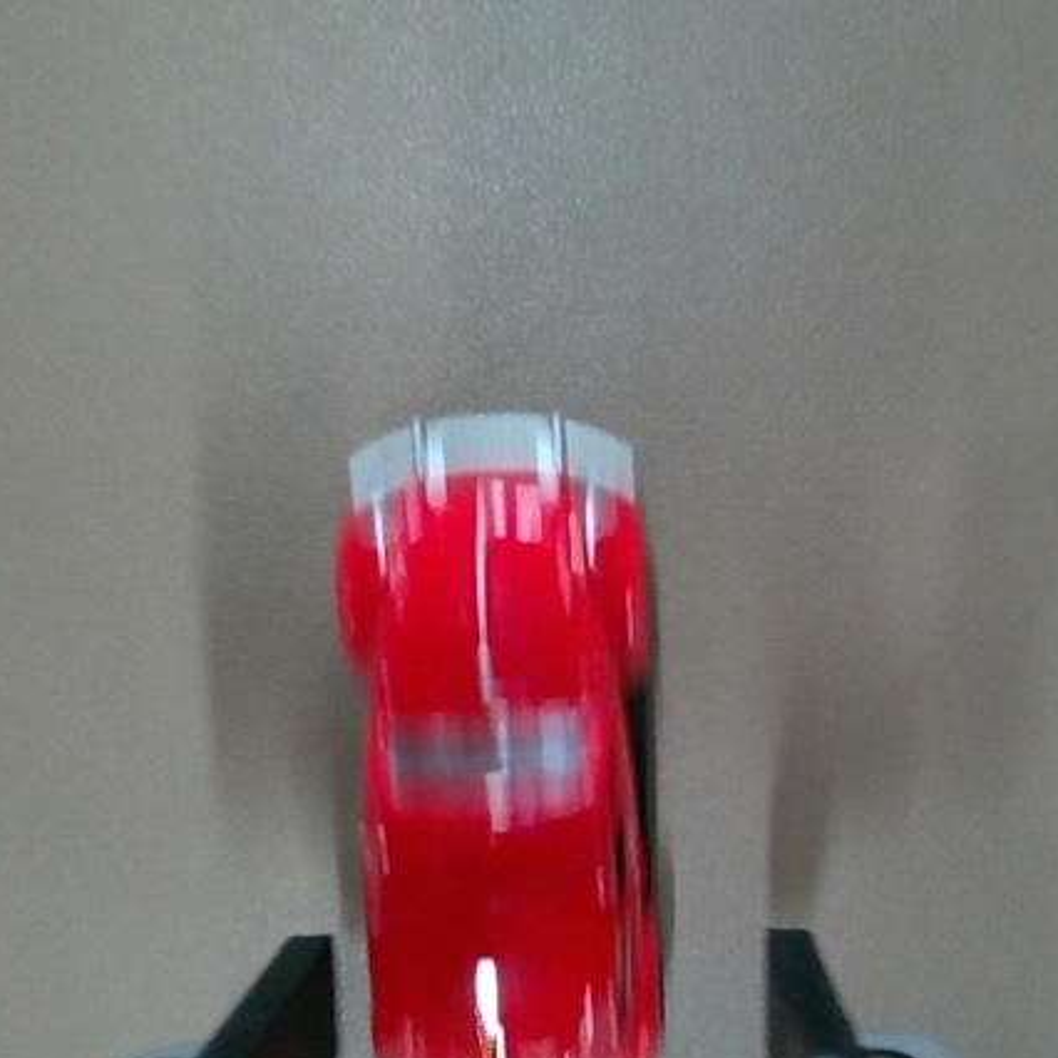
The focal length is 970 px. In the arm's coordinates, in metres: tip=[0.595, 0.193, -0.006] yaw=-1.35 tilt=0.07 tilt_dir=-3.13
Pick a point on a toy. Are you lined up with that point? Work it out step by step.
Toy: pixel (502, 845)
Spot straight below the gripper: (553, 970)
Error right in the picture ≈ -0.003 m
Error up in the picture ≈ 0.038 m
Picture right, in the arm's axes = (cos(yaw), sin(yaw)) = (cos(-1.35), sin(-1.35)) = (0.219, -0.976)
Picture up, in the arm's axes = (-sin(yaw), cos(yaw)) = (0.976, 0.219)
Move = error right × picture right + error up × picture up = -0.003 × (0.219, -0.976) + 0.038 × (0.976, 0.219) = (0.036, 0.011) m
Goal = tip + move = (0.595, 0.193) + (0.036, 0.011) = (0.631, 0.204) m
Distance to move = √(0.036² + 0.011²) = 0.038 m
Lined up (within 0.02 m)? 0.038 ≥ 0.02, so no
